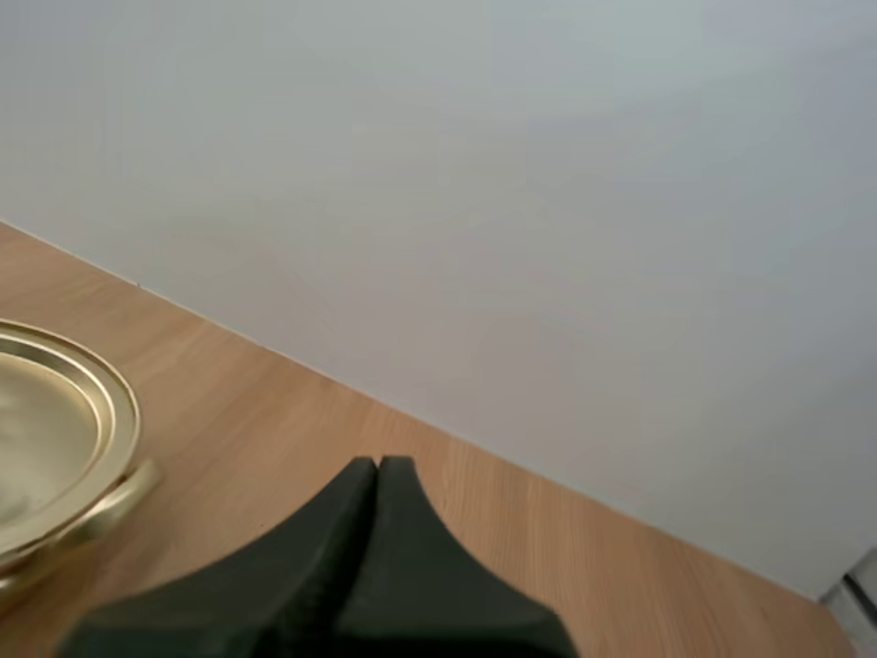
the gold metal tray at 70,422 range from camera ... 27cm
